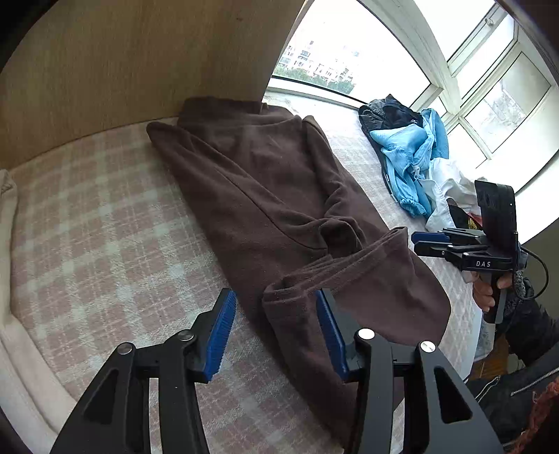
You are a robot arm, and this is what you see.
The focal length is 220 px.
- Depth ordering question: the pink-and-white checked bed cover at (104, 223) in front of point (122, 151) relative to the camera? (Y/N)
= Y
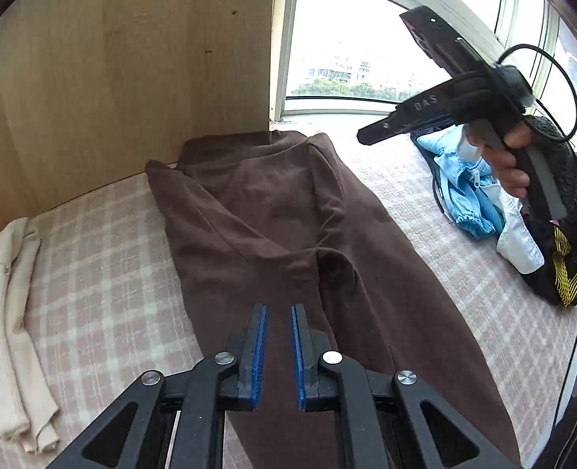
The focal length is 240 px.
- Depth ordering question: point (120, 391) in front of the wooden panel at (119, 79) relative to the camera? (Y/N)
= Y
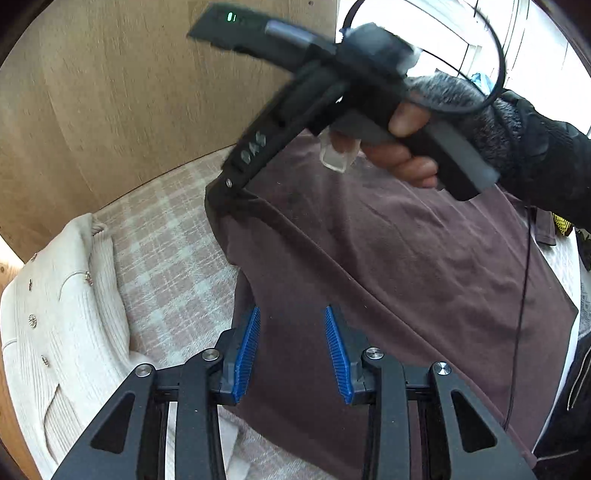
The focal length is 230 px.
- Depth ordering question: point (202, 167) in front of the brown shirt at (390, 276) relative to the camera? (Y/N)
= N
